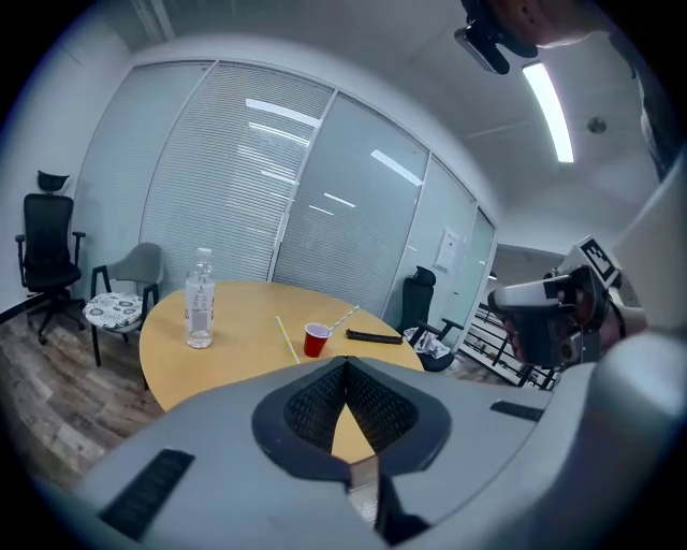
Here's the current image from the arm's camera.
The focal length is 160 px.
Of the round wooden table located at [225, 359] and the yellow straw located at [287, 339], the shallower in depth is the round wooden table.
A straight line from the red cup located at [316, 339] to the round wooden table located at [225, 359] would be 226mm long.
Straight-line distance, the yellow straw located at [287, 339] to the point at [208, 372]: 243mm.
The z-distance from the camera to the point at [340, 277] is 1339mm.
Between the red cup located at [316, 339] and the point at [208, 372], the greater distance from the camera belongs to the red cup located at [316, 339].
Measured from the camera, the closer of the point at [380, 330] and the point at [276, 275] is the point at [380, 330].
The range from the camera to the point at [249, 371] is 302mm.
